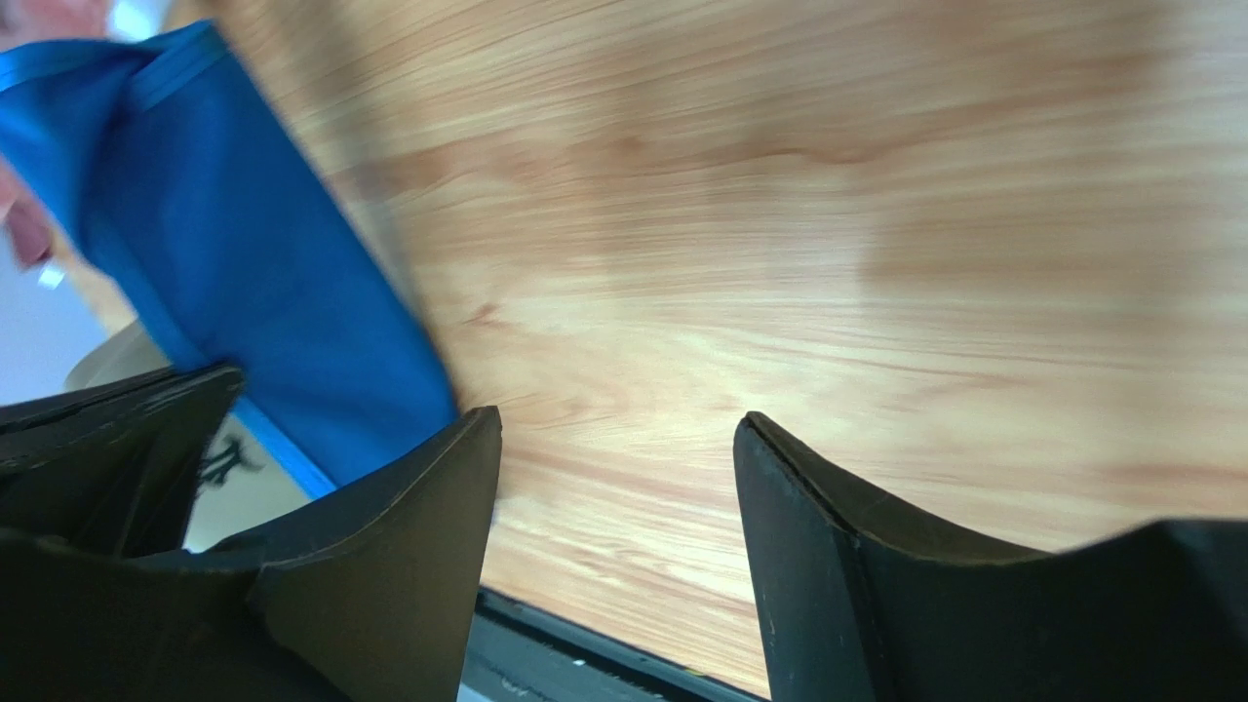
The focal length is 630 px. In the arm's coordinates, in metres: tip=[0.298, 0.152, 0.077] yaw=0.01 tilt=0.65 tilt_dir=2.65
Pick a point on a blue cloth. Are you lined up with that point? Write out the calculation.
Blue cloth: pixel (144, 142)
Going straight down, the gripper lands at: (729, 309)
Gap right in the picture: about -0.181 m
Gap up in the picture: about 0.041 m
Picture right, in the arm's axes = (cos(yaw), sin(yaw)) = (cos(0.01), sin(0.01)) = (1.000, 0.010)
Picture up, in the arm's axes = (-sin(yaw), cos(yaw)) = (-0.010, 1.000)
Move = gap right * picture right + gap up * picture up = -0.181 * (1.000, 0.010) + 0.041 * (-0.010, 1.000) = (-0.181, 0.039) m
Target = tip + move = (0.298, 0.152) + (-0.181, 0.039) = (0.117, 0.191) m
Length of the move = sqrt((-0.181)^2 + 0.039^2) = 0.185 m
Lined up (within 0.02 m)? 0.185 >= 0.02, so no
